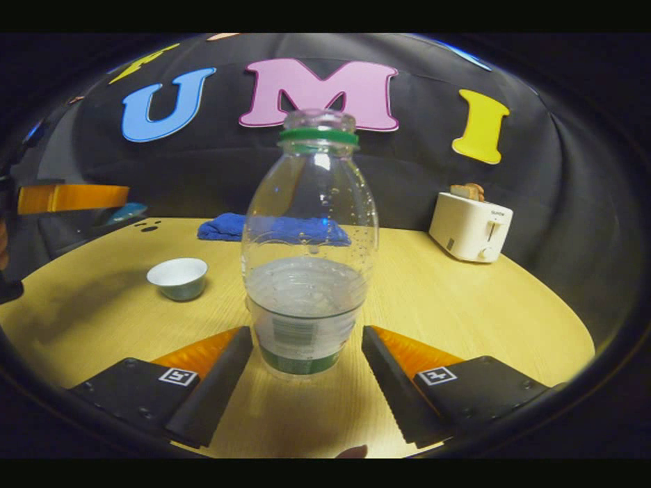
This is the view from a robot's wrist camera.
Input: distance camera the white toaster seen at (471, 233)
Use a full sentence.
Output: Along the camera's viewing axis, the white toaster seen at (471, 233) is 40.8 cm out.
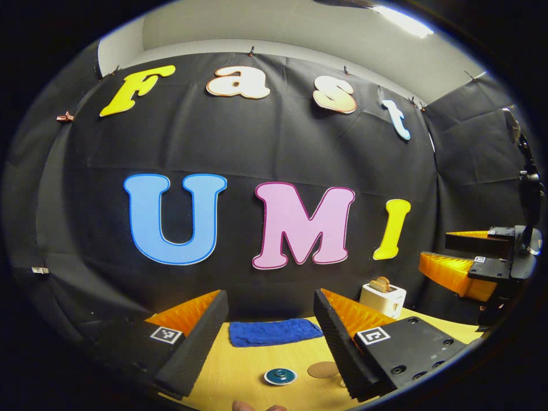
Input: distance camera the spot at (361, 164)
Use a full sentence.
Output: Along the camera's viewing axis, the spot at (361, 164) is 64.4 cm out.
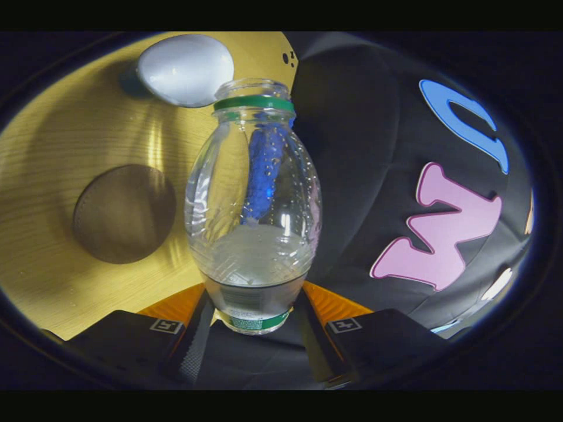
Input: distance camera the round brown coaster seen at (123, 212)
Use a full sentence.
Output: Along the camera's viewing axis, the round brown coaster seen at (123, 212) is 10.0 cm out.
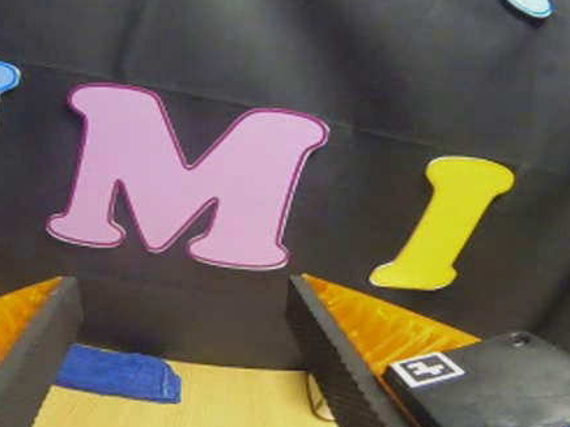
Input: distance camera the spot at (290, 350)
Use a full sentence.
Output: Along the camera's viewing axis, the spot at (290, 350) is 71.7 cm out.
